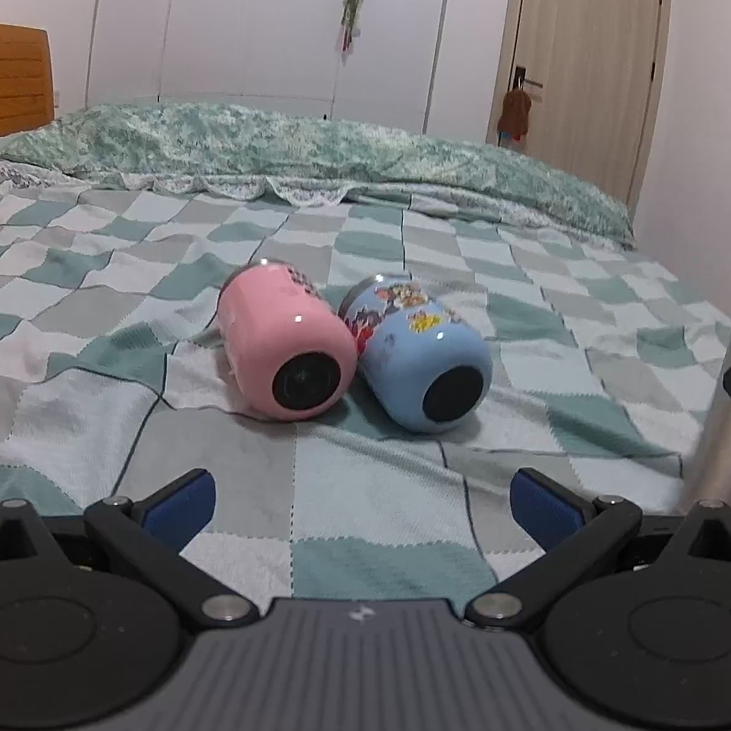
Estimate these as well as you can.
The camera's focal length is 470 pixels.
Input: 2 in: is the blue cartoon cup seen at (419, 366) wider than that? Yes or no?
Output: yes
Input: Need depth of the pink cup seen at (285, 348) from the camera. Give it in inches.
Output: roughly 11.1 in
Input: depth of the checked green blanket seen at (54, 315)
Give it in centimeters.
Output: roughly 39.2 cm
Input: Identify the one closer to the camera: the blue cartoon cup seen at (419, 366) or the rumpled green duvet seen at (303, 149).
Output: the blue cartoon cup
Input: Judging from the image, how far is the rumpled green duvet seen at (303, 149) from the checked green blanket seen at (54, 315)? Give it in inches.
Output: roughly 30.5 in
